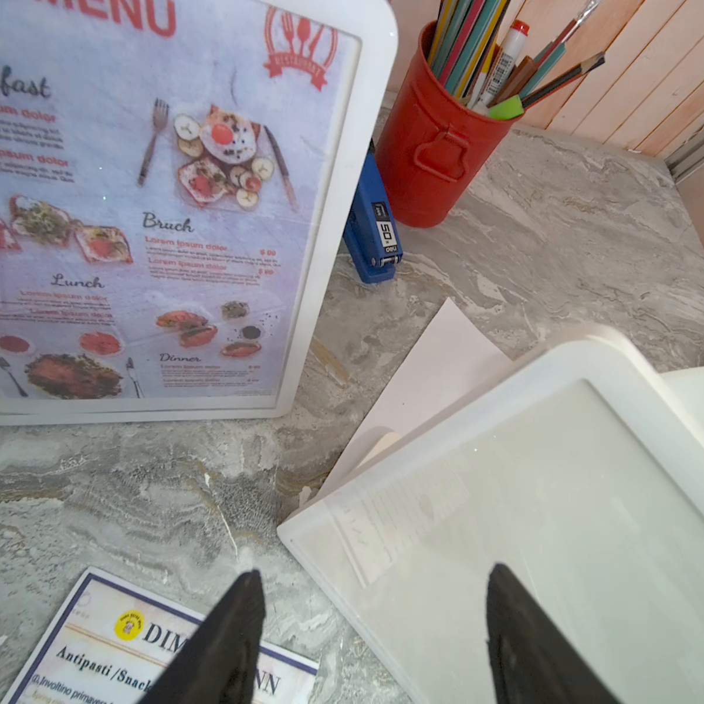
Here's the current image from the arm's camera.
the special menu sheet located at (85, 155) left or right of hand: Left.
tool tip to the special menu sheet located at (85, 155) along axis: 7.3 centimetres.
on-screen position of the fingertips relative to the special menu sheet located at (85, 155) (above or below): Below.
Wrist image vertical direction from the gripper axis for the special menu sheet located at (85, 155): Up.
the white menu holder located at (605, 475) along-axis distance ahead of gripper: 1.2 centimetres.
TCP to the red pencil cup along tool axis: 26.4 centimetres.
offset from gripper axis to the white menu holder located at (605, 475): 5.6 centimetres to the right / 2.1 centimetres up.
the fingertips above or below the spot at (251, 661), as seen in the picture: Above.
